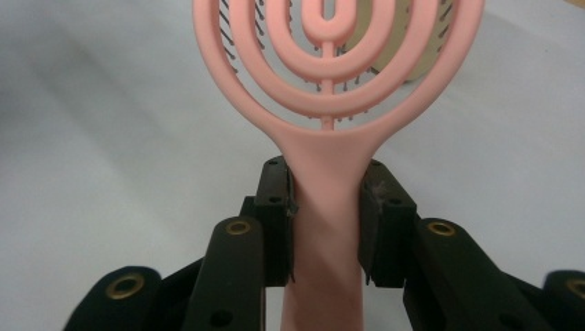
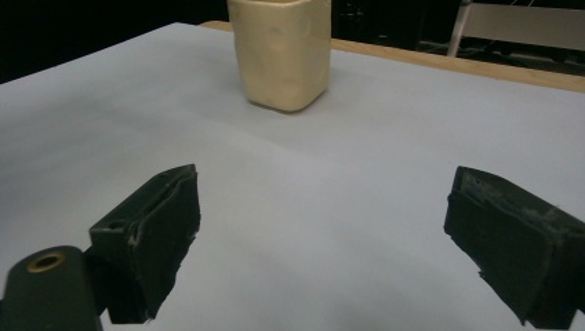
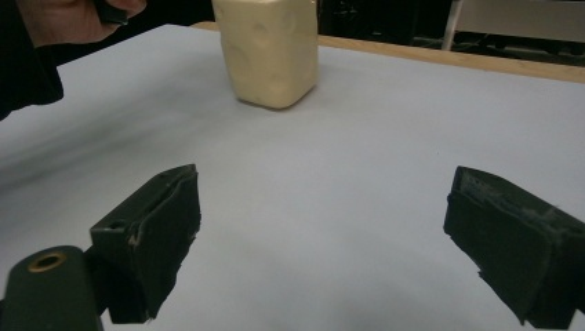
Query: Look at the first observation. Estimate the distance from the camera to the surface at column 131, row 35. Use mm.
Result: The surface at column 131, row 35 sits about 256mm away.
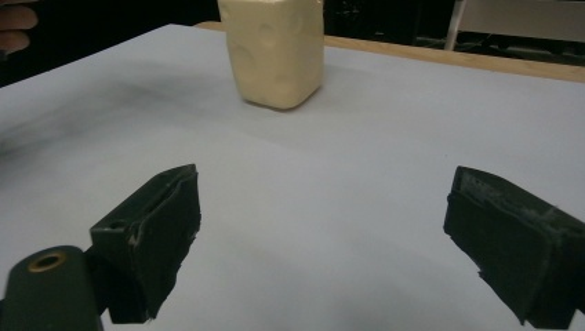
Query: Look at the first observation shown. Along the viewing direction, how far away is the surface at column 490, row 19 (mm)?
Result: Estimated at 260mm.
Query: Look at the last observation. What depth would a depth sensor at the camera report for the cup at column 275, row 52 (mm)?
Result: It's roughly 274mm from the lens.
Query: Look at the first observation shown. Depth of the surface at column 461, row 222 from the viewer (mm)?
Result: Somewhere near 177mm.
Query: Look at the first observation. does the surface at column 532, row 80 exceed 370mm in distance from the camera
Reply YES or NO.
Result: NO.
